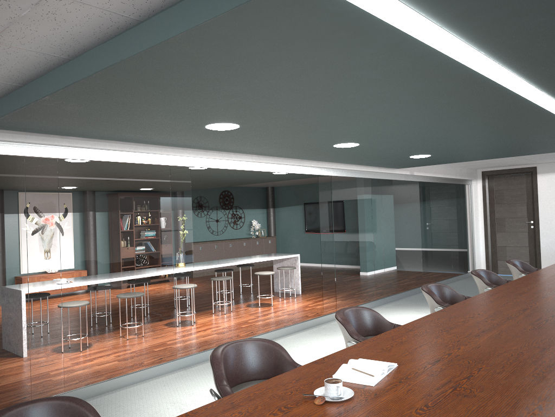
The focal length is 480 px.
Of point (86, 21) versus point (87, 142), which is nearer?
point (86, 21)

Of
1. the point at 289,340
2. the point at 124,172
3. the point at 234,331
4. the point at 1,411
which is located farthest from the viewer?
the point at 234,331

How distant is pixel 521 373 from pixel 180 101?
83.3 inches

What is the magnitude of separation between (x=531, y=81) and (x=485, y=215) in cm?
799

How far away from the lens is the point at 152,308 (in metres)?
4.25

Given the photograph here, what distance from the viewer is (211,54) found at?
194 centimetres

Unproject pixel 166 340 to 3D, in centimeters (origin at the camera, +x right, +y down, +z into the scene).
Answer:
(-101, 119, 434)

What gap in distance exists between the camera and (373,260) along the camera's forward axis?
7.03 meters

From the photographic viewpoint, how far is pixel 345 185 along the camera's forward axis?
6.56 m

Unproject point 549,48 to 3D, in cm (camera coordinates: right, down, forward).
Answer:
(115, -67, 203)

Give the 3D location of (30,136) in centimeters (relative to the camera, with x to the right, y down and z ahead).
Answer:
(-178, -52, 346)

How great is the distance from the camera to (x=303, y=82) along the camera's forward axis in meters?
2.40

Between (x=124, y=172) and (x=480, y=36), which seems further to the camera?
(x=124, y=172)

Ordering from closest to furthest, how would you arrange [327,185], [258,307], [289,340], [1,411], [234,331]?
[1,411], [289,340], [234,331], [327,185], [258,307]

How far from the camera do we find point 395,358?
2177 millimetres

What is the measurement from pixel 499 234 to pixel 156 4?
9506 millimetres

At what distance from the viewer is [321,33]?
5.78 ft

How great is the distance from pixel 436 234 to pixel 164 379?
5975 millimetres

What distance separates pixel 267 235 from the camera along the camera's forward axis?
13873 mm

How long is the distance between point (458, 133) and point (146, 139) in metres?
2.66

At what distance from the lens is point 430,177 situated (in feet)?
28.0

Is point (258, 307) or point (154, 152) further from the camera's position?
point (258, 307)

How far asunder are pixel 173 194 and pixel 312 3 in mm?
3193
